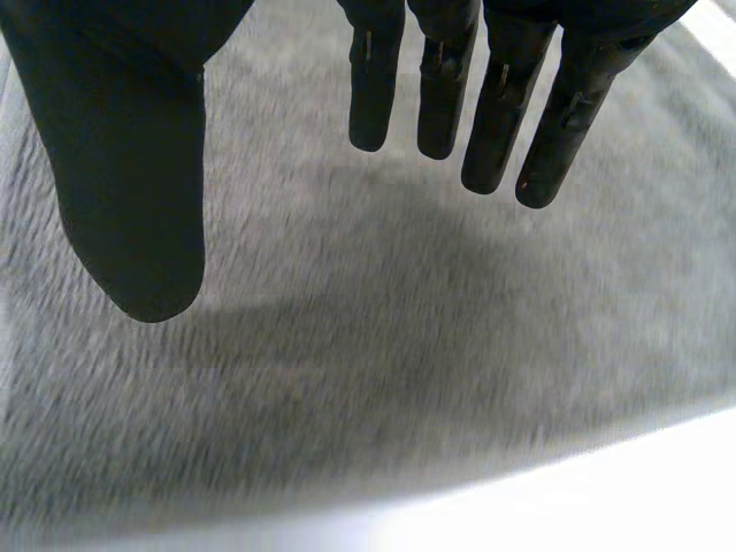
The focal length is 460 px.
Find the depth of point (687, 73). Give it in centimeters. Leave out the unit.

40.2

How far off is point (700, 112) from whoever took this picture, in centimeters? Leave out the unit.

35.7

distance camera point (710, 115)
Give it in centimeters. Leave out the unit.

35.9

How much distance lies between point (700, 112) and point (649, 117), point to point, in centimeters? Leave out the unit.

7.4

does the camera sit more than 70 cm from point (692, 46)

nope

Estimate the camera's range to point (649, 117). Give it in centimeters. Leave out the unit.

32.2

